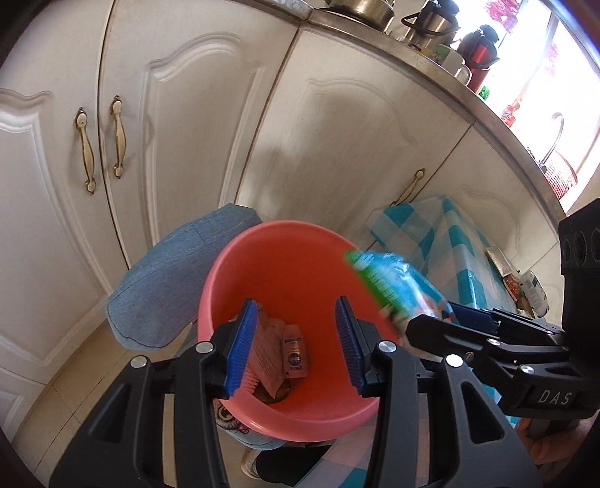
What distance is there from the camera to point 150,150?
0.299 meters

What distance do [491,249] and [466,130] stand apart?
24.0cm

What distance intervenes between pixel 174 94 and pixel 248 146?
32.8cm

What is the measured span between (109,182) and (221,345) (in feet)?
1.107

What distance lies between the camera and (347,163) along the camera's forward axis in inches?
19.73

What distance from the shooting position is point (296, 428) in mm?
127

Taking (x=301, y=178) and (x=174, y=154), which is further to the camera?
(x=301, y=178)

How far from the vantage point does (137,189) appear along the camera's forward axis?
0.324 meters

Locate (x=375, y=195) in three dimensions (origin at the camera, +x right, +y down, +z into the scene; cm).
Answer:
(18.7, -11.9, 51.2)

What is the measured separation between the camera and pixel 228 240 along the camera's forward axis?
0.261 metres

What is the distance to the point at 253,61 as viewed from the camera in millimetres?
341

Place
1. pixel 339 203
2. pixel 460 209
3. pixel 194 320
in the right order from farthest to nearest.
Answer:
pixel 339 203 > pixel 460 209 > pixel 194 320

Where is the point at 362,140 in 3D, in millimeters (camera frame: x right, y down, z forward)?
(145, -229, 452)

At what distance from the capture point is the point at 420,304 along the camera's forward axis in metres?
0.128

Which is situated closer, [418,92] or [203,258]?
[203,258]

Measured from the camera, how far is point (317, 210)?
0.613 meters

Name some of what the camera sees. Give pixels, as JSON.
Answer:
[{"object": "bucket", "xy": [240, 270]}]

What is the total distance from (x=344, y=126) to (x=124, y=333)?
53.1 cm
